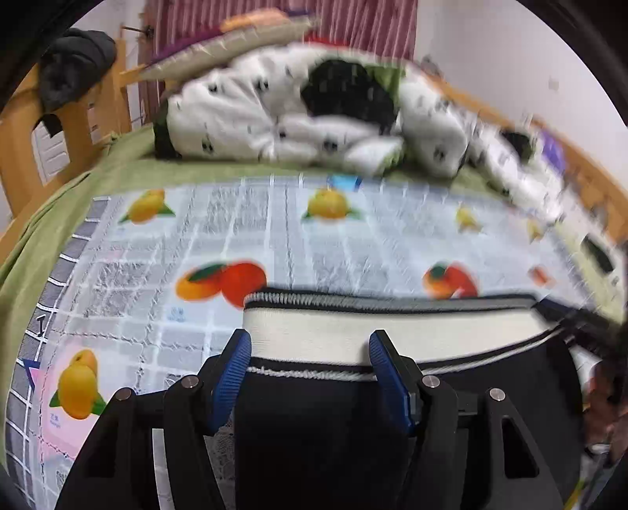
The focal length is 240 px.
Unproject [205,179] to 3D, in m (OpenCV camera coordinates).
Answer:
(-0.166, -0.149, 0.342)

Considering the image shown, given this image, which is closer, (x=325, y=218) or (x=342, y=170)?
(x=325, y=218)

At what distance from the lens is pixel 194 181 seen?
1.107 ft

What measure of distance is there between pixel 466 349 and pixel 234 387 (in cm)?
14.1

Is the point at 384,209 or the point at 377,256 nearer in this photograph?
the point at 377,256

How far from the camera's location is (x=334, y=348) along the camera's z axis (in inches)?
5.03

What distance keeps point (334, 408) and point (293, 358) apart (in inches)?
1.36

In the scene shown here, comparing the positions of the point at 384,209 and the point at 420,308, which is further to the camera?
the point at 384,209

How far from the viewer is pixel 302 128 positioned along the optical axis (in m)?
0.351

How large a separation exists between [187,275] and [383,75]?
431 mm

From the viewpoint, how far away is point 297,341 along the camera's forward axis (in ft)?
0.421

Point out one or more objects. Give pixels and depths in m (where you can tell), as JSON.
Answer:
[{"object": "fruit-print cloth", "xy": [274, 235], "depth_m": 0.259}, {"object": "wooden bed rail", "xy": [78, 136]}, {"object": "cream waistband", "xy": [392, 329]}]

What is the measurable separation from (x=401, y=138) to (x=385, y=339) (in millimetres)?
417

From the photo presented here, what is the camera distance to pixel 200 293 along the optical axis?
19.7cm

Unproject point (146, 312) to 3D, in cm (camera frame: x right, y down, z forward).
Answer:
(-14.3, 3.5, 17.6)

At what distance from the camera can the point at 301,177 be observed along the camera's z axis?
0.347m

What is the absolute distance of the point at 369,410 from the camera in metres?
0.111

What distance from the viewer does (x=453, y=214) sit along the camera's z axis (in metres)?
0.343
